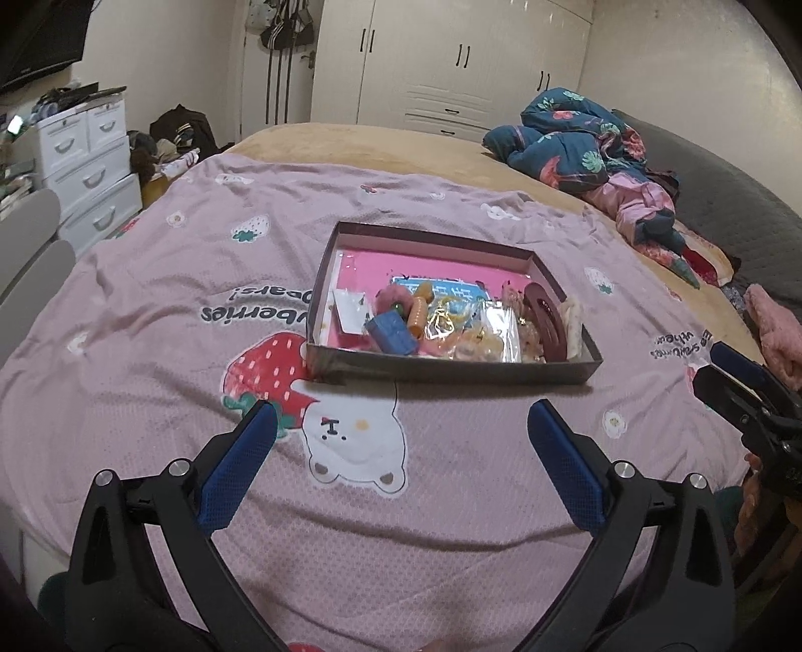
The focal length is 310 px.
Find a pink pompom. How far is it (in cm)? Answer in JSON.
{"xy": [394, 293], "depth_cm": 30.8}
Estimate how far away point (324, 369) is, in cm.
25.6
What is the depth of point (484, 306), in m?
0.331
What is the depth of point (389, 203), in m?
0.525
